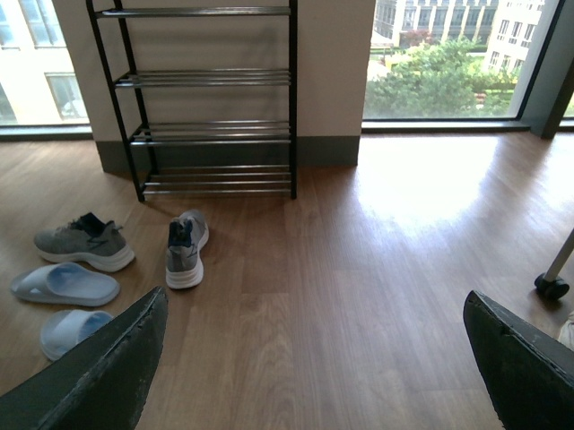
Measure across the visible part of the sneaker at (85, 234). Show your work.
Actual size ≈ 12.6 cm
Endpoints: (81, 260), (90, 212)
Size in pixels = √((90 − 81)² + (260 − 212)²) = 49 px
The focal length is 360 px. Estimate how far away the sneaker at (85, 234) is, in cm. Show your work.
Depth = focal length × actual size ÷ size in pixels = 360 × 12.6 ÷ 49 = 92.6 cm
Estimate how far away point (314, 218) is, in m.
1.073
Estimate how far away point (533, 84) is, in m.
1.648
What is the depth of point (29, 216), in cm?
105.8
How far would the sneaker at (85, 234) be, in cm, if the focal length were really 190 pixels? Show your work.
Depth = focal length × actual size ÷ size in pixels = 190 × 12.6 ÷ 49 = 48.9 cm
